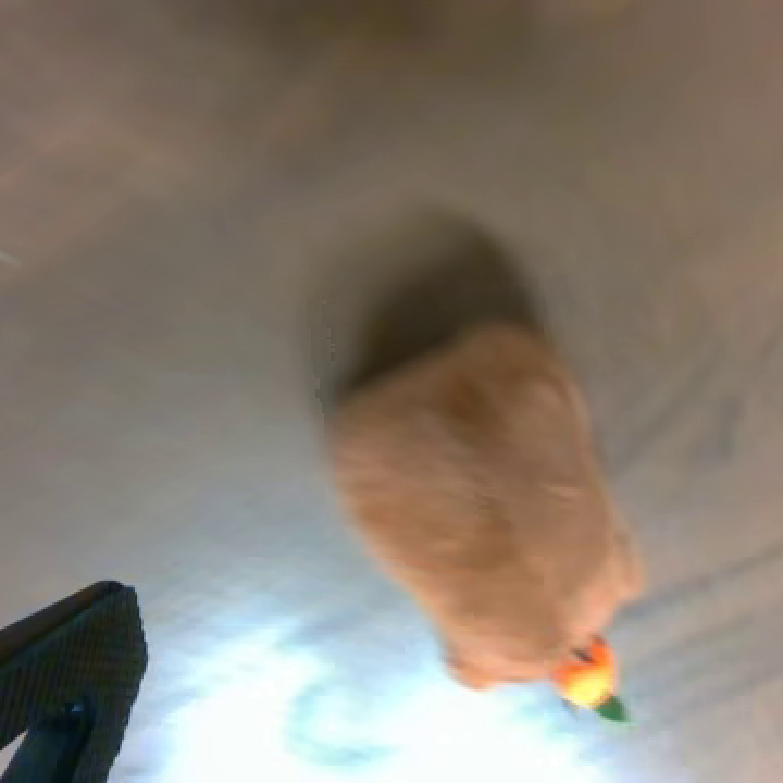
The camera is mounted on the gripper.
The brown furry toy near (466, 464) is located 9 cm from the end effector's fingertips.
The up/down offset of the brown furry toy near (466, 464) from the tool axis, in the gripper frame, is 2 cm down.
